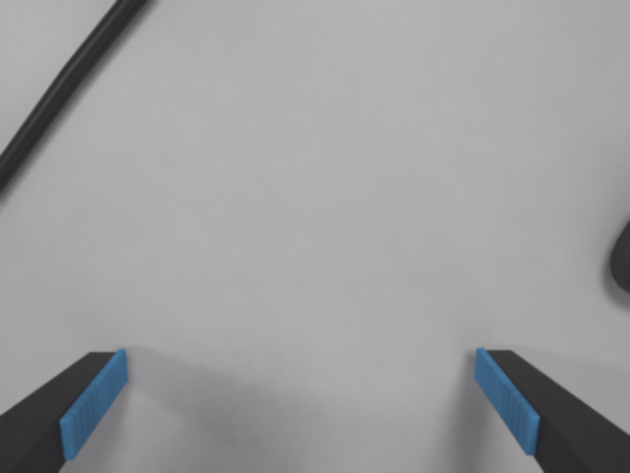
> Between the spot at (521, 41) and the spot at (591, 94), what's the distance? Give it in metres.
0.020 m
> how far away is the spot at (540, 263) from the camera in this shot
Give it in metres.
0.121 m
> the depth at the spot at (521, 41)? Give it in metres.
0.109 m
> In this picture, how far from the camera is the spot at (105, 40)? Give it in metres.
0.103 m
> What's the depth to the spot at (304, 185)? Give it in metres.
0.115 m
> What is the distance between the camera and the spot at (87, 297)? Give it in metres.
0.120 m
> Tell me the distance from the viewpoint to the spot at (185, 178). Give it in metres.
0.114 m
